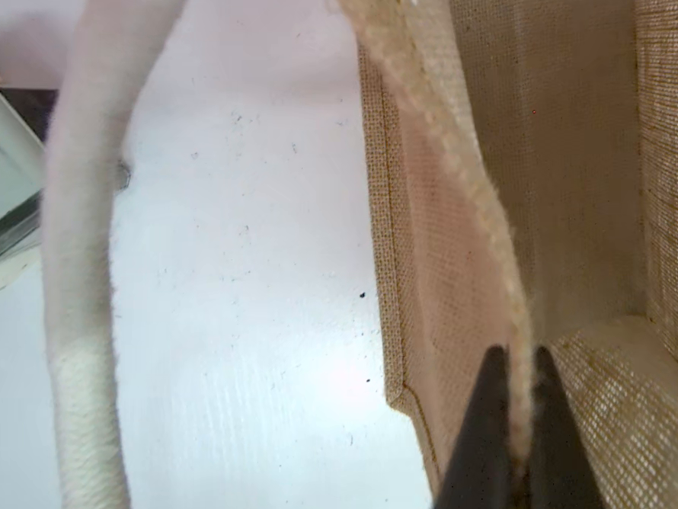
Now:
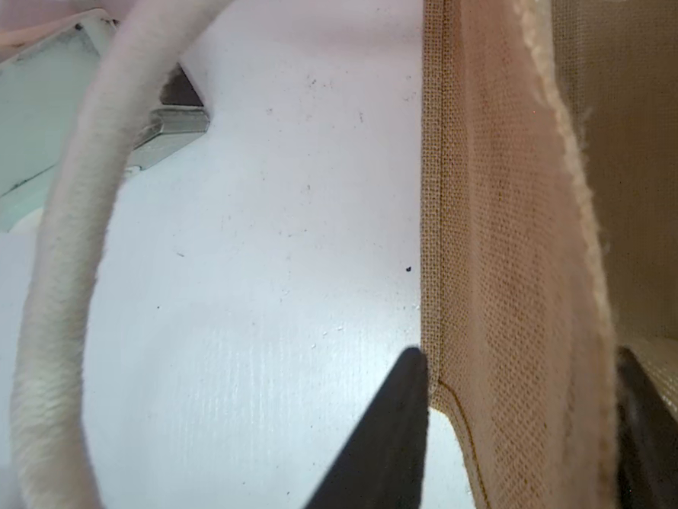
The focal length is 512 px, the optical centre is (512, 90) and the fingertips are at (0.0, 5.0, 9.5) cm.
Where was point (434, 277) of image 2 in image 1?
[390, 282]
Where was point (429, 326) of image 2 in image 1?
[390, 331]
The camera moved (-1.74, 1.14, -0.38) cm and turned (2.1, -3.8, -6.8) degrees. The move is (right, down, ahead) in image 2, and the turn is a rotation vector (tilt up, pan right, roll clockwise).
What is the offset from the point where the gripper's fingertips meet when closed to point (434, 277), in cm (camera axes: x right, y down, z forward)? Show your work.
In image 1: (390, 282)
Lens distortion: small
Corrected for the turn = (390, 282) rotated by (-2.1, 3.8, 6.8) degrees = (401, 287)
Parallax in x = 401 - 434 = -33 px
Pixels from centre = 401 - 512 = -111 px
Depth = (focal length * move right - pixels from centre * move ahead) / parallax = (512 * (-1.74) - (-111) * (-0.38)) / (-33) = (-890.88 - 42.18) / (-33) = -933.06 / (-33) = 28.3 cm
Right of the camera ~ -4.3 cm
Down from the camera ~ 9.7 cm
Offset = (right, down, depth) - fingertips = (-4.3, 9.7, 28.3) - (0.0, 5.0, 9.5) = (-4.3, 4.7, 18.8) cm
If I closed now, would that point be between the fingertips? no
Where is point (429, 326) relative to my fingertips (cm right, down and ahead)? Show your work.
In image 1: (390, 331)
Lens distortion: small
Corrected for the turn = (390, 331) rotated by (-2.1, 3.8, 6.8) degrees = (395, 336)
Parallax in x = 395 - 429 = -34 px
Pixels from centre = 395 - 512 = -117 px
Depth = (focal length * move right - pixels from centre * move ahead) / parallax = (512 * (-1.74) - (-117) * (-0.38)) / (-34) = (-890.88 - 44.46) / (-34) = -935.34 / (-34) = 27.5 cm
Right of the camera ~ -4.5 cm
Down from the camera ~ 11.9 cm
Offset = (right, down, depth) - fingertips = (-4.5, 11.9, 27.5) - (0.0, 5.0, 9.5) = (-4.5, 6.9, 18.0) cm
If I closed now, would that point be between the fingertips? no
